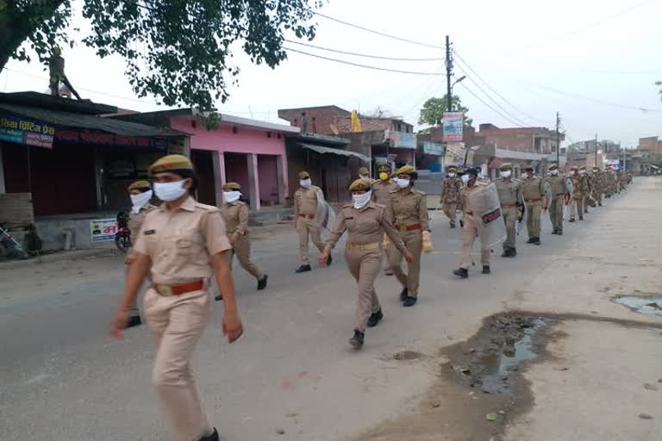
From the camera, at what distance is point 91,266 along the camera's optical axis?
10.6 meters

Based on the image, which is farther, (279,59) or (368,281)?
(279,59)

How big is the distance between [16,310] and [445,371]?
5571 millimetres

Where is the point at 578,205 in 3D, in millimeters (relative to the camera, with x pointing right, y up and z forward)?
(8485, 516, 18266)

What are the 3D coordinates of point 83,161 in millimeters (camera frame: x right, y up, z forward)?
(-7686, 1831, 16547)

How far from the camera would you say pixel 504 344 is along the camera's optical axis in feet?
16.9

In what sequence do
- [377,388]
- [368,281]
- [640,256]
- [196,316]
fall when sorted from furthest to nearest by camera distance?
[640,256] > [368,281] > [377,388] > [196,316]

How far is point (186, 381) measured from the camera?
9.66ft

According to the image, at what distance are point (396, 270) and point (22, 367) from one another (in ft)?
13.3

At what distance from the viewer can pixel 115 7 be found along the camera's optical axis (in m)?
9.98

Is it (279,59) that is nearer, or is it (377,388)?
(377,388)

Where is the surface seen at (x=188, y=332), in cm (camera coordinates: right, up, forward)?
(-78, -61, 290)

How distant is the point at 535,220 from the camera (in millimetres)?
12305

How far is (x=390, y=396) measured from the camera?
3.85 m

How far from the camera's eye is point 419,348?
16.2 ft

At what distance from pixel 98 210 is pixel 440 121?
3610cm

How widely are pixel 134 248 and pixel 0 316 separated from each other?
179 inches

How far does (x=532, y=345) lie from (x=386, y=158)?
75.2 feet

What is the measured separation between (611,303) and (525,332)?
1722 millimetres

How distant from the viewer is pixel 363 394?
12.8 ft

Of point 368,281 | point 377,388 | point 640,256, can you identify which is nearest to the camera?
point 377,388

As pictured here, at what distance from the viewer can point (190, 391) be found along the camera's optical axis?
117 inches

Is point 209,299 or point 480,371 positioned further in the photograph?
point 480,371
